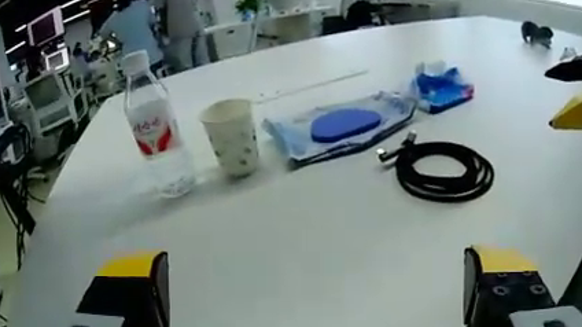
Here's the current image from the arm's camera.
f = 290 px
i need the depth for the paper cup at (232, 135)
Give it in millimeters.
The depth is 319 millimeters.
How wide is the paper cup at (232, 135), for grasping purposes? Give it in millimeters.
57 millimeters
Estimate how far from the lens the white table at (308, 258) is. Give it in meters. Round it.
I'd estimate 0.23 meters.
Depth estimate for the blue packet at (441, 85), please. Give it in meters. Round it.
Roughly 0.48 meters.
